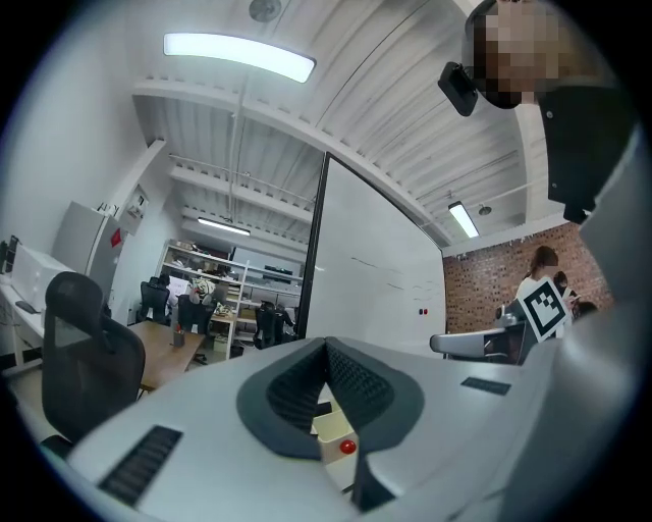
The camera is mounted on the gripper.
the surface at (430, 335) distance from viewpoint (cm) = 78
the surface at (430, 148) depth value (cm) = 148
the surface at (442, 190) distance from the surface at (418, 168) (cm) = 68
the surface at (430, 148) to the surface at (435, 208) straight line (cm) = 138
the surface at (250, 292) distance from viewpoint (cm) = 451
